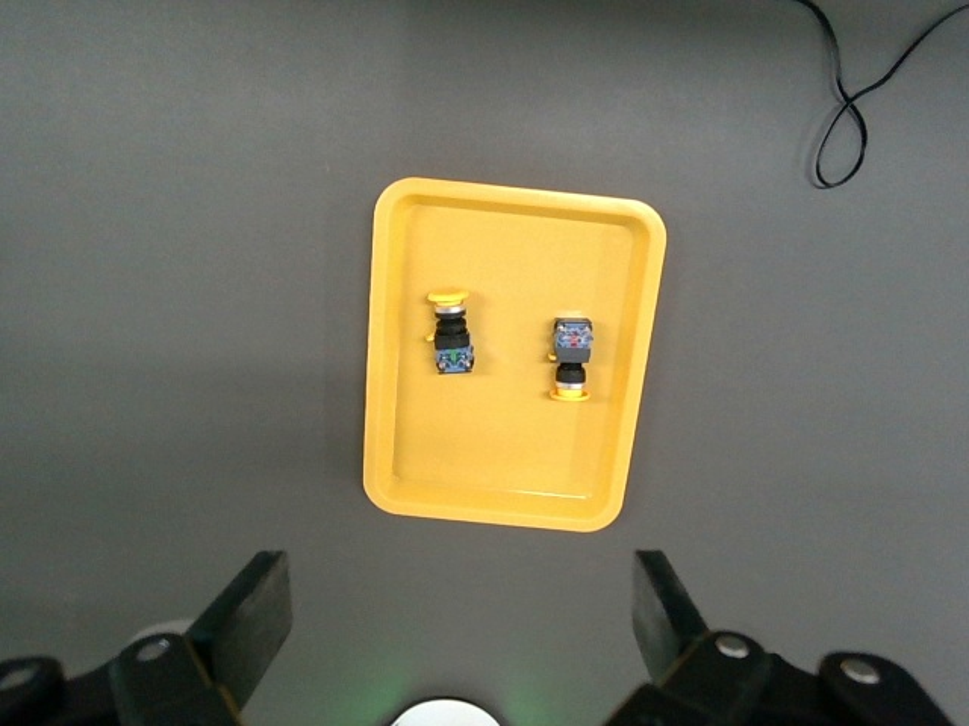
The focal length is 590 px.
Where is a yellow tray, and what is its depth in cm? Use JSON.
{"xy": [473, 446], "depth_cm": 61.3}
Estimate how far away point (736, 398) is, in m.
0.59
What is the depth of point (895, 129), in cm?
52.6
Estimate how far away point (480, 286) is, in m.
0.57
